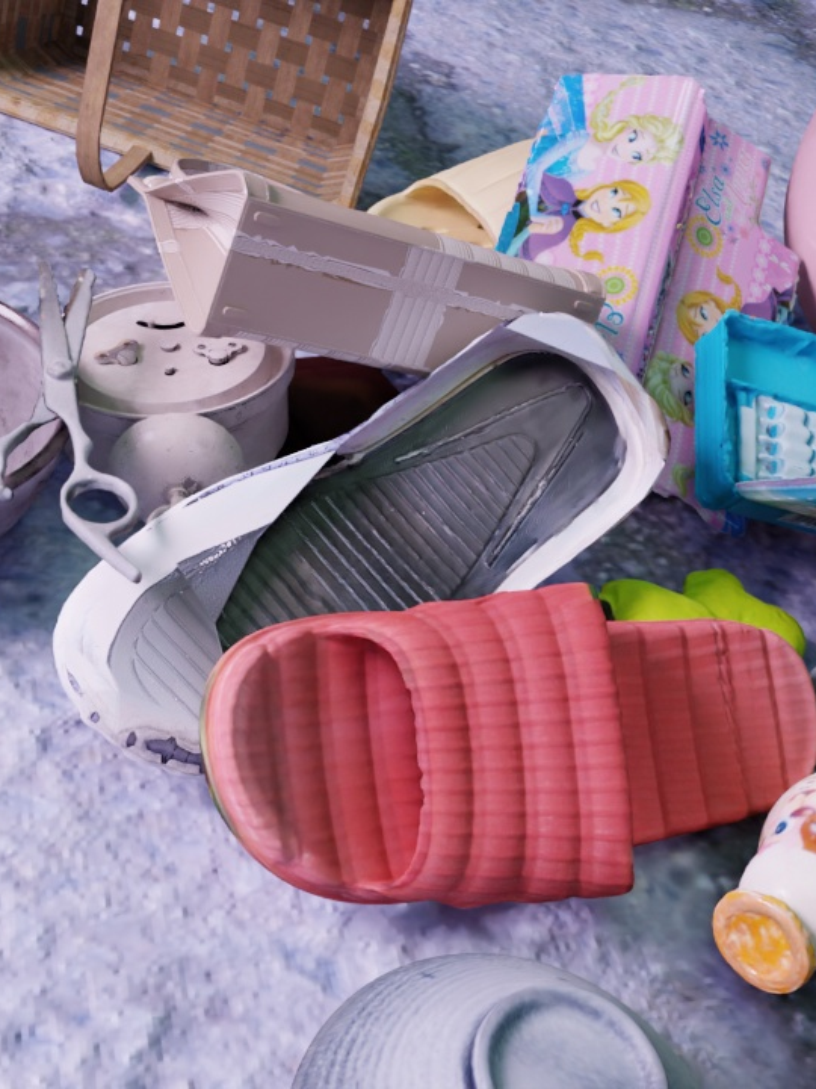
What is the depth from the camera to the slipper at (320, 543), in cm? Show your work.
Opposite edges: (71, 702), (642, 387)
Actual size across the line of sight ≈ 24.5 cm
Size in the image = √((642 - 71)² + (702 - 387)²) = 652 px
Focal length ≈ 1390 px
Depth = focal length × actual size / size in the image = 1390 × 24.5 / 652 = 52.2 cm
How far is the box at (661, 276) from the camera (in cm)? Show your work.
Opposite edges: (565, 76), (690, 503)
Actual size across the line of sight ≈ 21.7 cm
Size in the image = √((690 - 565)² + (503 - 76)²) = 445 px
Depth = focal length × actual size / size in the image = 1390 × 21.7 / 445 = 67.8 cm
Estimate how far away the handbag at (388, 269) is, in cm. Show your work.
Opposite edges: (135, 187), (602, 305)
Actual size across the line of sight ≈ 21.4 cm
Size in the image = √((602 - 135)² + (305 - 187)²) = 482 px
Depth = focal length × actual size / size in the image = 1390 × 21.4 / 482 = 61.7 cm
